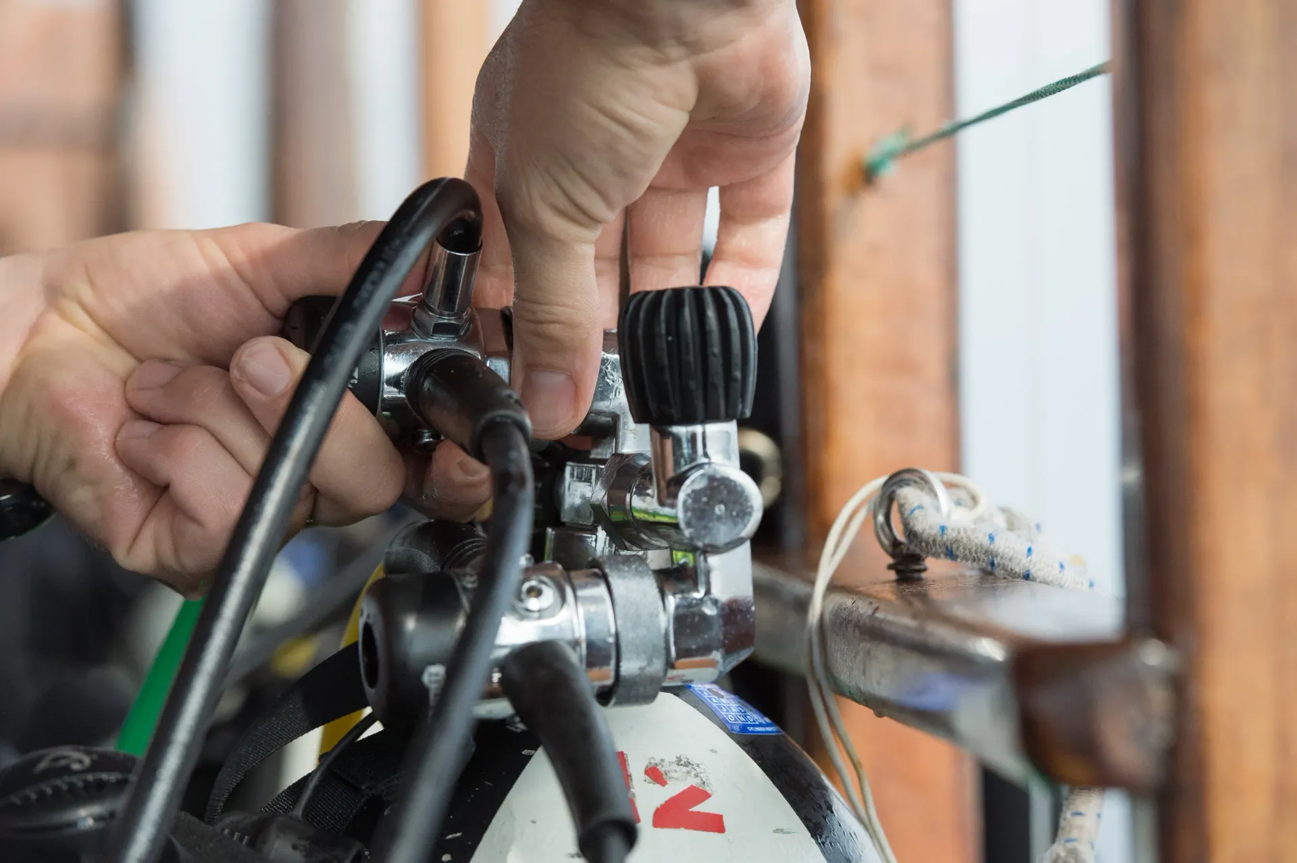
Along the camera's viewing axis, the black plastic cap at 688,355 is forty-five centimetres out.
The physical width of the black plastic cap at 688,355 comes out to four centimetres.
